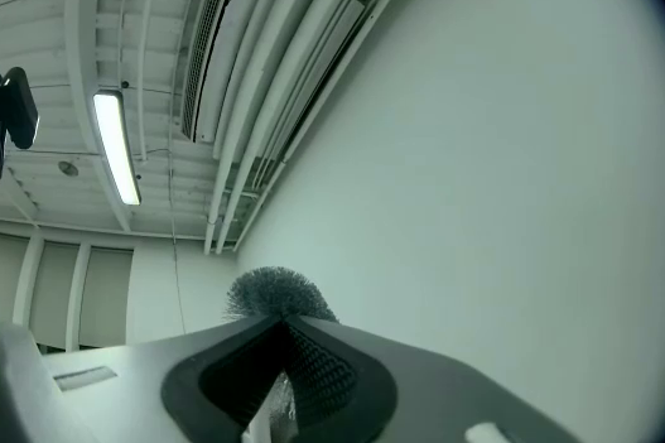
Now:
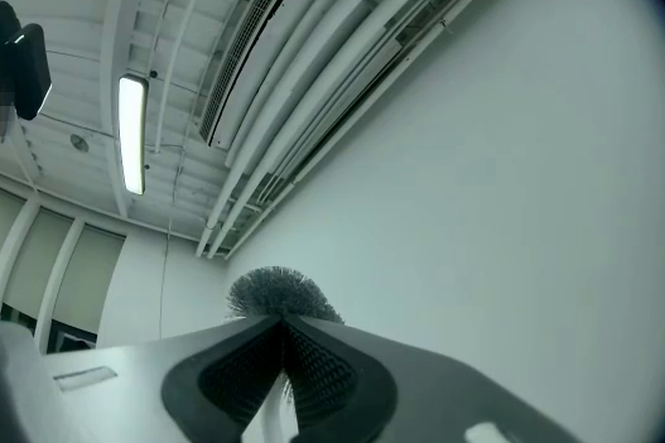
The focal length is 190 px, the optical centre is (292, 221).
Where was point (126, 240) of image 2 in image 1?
[134, 253]
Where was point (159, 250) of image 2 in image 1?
[168, 256]
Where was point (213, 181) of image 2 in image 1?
[205, 176]
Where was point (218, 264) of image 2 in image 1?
[228, 257]
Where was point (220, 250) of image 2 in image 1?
[226, 244]
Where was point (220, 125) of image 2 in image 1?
[200, 120]
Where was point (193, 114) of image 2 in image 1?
[172, 114]
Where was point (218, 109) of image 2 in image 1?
[195, 104]
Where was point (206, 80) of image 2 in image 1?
[177, 78]
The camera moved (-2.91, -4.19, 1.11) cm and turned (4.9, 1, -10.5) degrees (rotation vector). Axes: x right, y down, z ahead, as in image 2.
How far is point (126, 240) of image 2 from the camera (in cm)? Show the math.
In image 1: (134, 253)
Lens distortion: too large to triangulate
Depth by eye ~ 214.1 cm
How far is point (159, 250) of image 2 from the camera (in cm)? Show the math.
In image 1: (168, 256)
Lens distortion: too large to triangulate
Depth by eye ~ 236.1 cm
